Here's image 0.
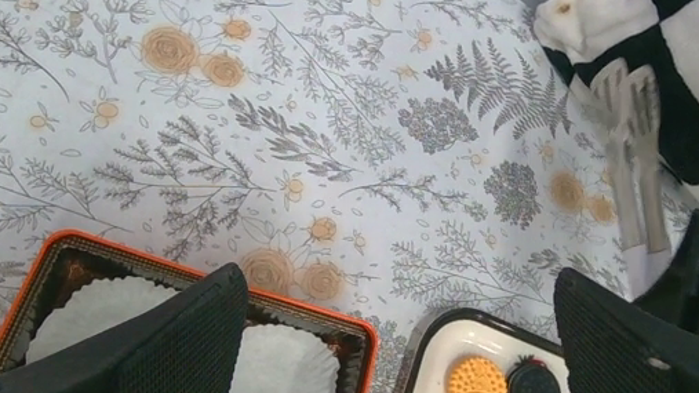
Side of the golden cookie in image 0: right.
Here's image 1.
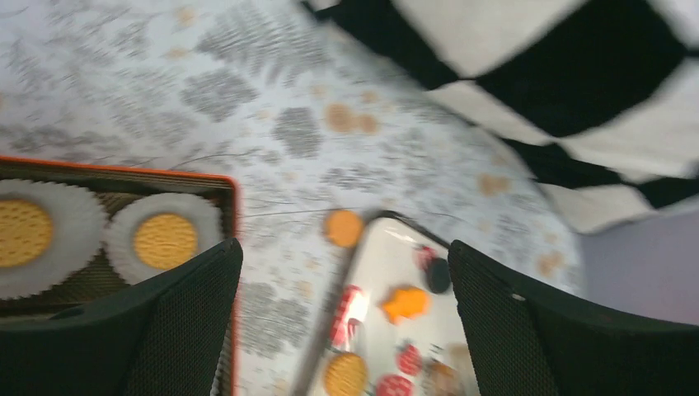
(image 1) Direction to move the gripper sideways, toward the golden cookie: left.
